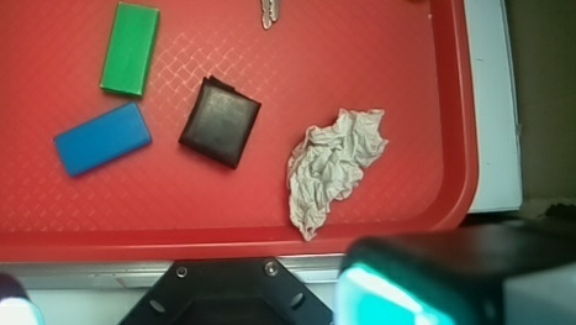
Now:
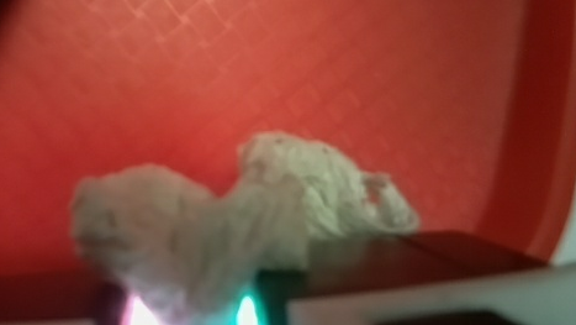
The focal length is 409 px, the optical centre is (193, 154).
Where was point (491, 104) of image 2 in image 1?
[427, 126]
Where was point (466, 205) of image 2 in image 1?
[428, 170]
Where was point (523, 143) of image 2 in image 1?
[446, 140]
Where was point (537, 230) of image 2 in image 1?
[461, 174]
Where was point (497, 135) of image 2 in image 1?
[434, 138]
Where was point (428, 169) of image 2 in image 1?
[406, 157]
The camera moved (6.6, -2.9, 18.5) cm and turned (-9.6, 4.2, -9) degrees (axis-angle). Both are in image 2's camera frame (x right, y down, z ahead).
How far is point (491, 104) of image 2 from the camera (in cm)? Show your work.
Match in image 1: (427, 126)
Lens distortion: too large to triangulate
Depth ~ 12.0 cm
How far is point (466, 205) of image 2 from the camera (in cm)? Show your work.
Match in image 1: (428, 170)
Lens distortion: too large to triangulate
Depth ~ 12.5 cm
